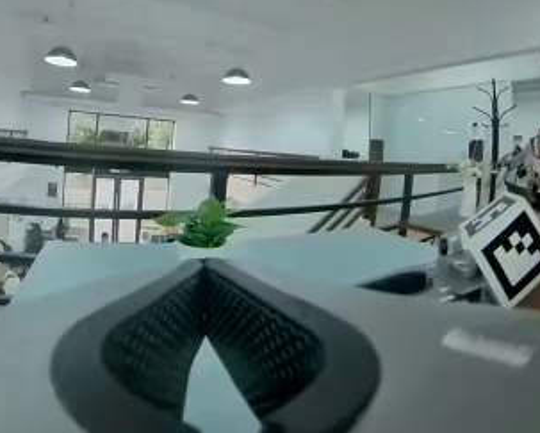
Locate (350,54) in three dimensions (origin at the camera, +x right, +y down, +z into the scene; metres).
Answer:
(1.520, -2.656, 4.129)

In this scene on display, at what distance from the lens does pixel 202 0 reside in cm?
344.1

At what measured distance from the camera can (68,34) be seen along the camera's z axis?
3771 millimetres

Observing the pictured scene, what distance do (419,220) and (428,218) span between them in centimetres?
5.5

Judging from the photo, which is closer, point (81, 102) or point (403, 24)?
point (403, 24)

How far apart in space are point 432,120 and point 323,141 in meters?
2.237

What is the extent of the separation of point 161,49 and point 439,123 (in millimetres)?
6195

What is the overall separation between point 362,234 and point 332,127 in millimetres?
4018

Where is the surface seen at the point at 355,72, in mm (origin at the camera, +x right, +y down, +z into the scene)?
(1542, -2293, 4121)

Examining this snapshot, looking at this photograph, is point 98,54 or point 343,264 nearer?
point 343,264

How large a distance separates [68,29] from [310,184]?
5.721m

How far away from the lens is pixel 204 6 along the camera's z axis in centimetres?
360.5

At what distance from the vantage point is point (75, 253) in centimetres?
57.9

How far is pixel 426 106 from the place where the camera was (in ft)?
16.167

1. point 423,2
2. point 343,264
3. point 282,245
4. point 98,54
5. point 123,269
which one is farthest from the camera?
point 98,54

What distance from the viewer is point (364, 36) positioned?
3831 millimetres

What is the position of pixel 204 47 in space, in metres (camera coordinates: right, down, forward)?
(-1.357, -3.770, 5.092)

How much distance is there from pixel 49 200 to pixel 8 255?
284.96 inches

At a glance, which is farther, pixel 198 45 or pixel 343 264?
pixel 198 45

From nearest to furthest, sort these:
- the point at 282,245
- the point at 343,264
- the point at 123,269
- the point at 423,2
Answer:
1. the point at 123,269
2. the point at 343,264
3. the point at 282,245
4. the point at 423,2

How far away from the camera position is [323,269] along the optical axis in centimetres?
78.0

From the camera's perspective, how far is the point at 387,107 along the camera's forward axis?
556.9 cm

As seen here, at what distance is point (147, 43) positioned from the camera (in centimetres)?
474.2
